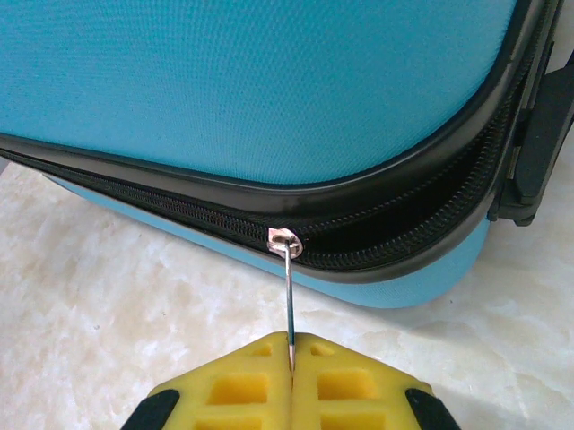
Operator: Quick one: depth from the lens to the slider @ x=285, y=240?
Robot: Approximately 10.0 cm.
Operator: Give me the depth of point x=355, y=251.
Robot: Maybe 9.9 cm.
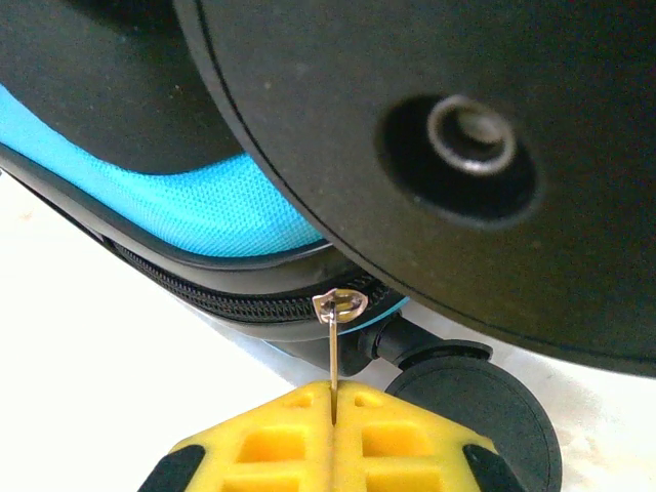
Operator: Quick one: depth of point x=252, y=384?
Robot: Approximately 20.3 cm.
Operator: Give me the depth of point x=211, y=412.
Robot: Maybe 20.0 cm.
